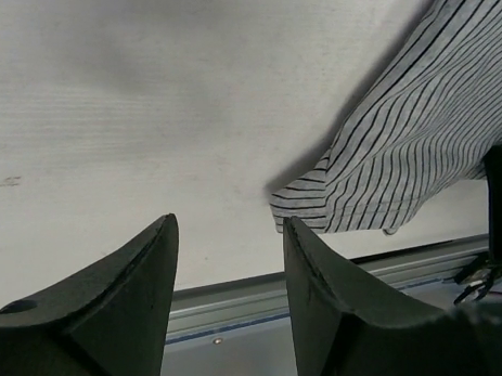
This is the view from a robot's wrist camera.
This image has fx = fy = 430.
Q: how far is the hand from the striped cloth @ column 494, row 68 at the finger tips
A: Distance is 6.9 in.
